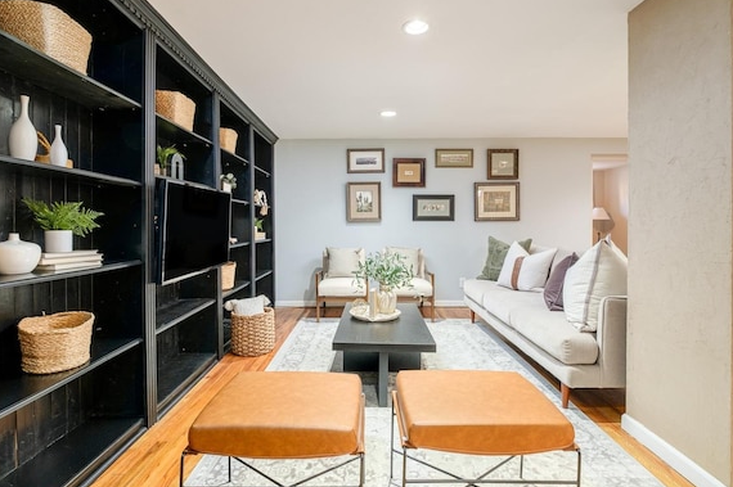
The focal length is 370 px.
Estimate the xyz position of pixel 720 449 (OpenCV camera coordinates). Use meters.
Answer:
(1.41, 0.82, 1.49)

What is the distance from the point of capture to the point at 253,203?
13.1ft

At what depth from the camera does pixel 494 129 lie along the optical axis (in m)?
4.60

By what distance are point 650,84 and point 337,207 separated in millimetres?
3789

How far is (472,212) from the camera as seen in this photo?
5.15 m

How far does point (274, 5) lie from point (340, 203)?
3279mm

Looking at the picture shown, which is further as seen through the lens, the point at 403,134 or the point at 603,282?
the point at 403,134

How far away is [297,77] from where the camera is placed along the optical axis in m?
2.93

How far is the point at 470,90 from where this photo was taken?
10.6 feet

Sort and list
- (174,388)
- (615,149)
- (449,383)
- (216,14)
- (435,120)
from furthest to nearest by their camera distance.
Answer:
(615,149), (435,120), (174,388), (216,14), (449,383)

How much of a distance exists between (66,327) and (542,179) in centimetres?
530

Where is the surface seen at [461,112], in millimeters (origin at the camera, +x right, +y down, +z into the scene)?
(996, -1387, 3885)

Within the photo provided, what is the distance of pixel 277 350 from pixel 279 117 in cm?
245

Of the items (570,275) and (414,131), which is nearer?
(570,275)

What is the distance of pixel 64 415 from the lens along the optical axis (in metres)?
1.90

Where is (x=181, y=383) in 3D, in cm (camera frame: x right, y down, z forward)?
(-124, 94, 251)

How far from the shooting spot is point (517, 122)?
4.31 meters

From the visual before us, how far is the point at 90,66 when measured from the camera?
1991 millimetres

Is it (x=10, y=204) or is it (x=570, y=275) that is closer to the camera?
(x=10, y=204)

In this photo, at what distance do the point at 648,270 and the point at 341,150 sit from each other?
3949 millimetres

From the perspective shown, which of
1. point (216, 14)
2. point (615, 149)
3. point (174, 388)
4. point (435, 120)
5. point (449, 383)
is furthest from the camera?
point (615, 149)

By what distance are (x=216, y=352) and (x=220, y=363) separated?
0.09 metres

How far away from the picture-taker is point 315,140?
202 inches
